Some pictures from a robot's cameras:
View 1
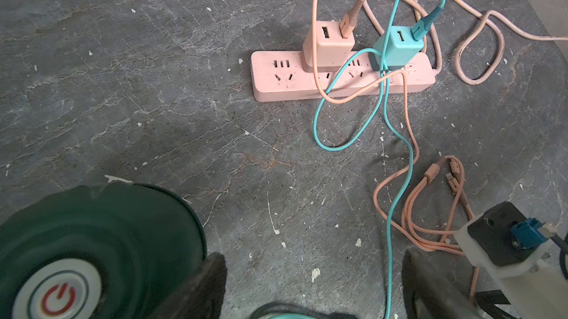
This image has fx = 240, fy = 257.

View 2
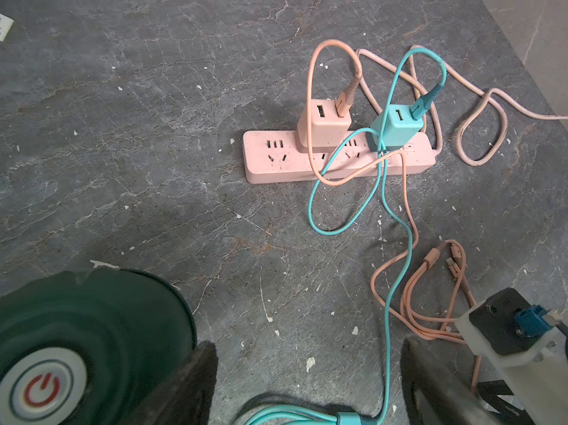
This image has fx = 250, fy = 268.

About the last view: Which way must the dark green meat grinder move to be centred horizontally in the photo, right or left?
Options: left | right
right
